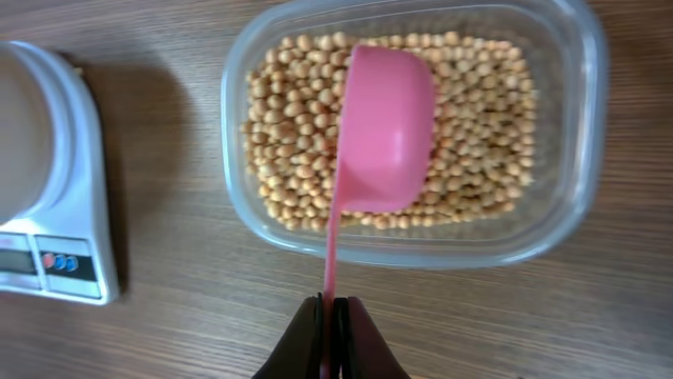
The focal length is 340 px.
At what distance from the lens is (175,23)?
0.834ft

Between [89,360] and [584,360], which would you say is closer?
[584,360]

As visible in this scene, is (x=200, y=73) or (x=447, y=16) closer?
(x=447, y=16)

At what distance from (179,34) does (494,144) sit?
0.233 m

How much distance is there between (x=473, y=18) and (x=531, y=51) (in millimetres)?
31

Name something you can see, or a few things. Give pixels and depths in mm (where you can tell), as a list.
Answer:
- clear plastic tub (573, 158)
- pink scoop (384, 125): 129 mm

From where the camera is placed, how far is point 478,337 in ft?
0.696

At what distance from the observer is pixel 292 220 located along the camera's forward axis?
16.6 centimetres

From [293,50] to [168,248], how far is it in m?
0.201

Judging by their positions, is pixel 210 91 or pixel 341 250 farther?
pixel 210 91

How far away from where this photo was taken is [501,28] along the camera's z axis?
0.488 ft

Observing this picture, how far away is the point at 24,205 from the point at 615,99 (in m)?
0.388

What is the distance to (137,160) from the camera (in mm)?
278

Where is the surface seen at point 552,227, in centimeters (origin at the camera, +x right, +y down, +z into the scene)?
(8.5, 1.5, 13.1)

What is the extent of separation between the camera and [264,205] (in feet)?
0.560

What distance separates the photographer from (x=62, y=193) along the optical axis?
0.895ft

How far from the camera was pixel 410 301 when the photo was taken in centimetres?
22.3

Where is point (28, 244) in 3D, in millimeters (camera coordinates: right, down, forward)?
(-269, 49, 299)
